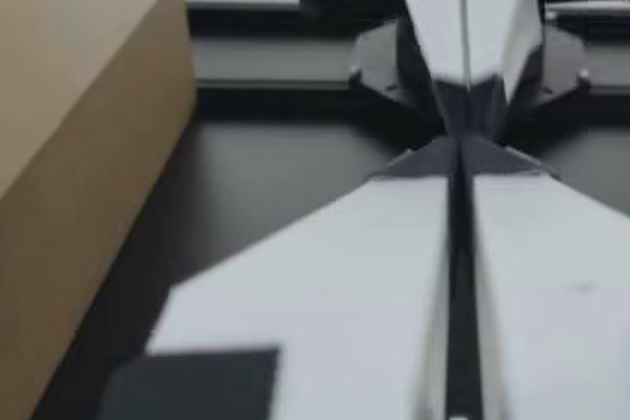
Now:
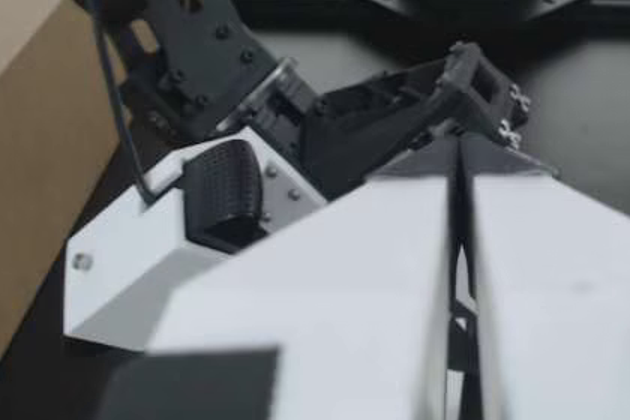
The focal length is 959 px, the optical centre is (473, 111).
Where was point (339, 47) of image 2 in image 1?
[342, 137]
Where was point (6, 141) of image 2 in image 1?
[17, 245]
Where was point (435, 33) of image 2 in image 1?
[437, 124]
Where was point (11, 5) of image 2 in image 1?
[24, 109]
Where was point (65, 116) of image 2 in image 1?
[74, 216]
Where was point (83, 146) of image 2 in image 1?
[90, 244]
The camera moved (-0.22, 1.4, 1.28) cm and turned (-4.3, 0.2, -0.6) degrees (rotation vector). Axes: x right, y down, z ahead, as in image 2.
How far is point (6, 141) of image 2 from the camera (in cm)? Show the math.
In image 1: (17, 245)
Lens distortion: small
With the camera's turn undone = (17, 245) rotated by (4.3, -0.2, 0.6) degrees = (15, 168)
Disparity in y = 168 − 141 = 27 px
Pixels from centre = 168 − 111 = 57 px
Depth = (focal length × move down − pixels from centre × move ahead) ÷ disparity = (959 × 1.4 − 57 × 1.28) ÷ 27 = (1342.6 − 72.96) ÷ 27 = 1269.64 ÷ 27 = 47.0 cm
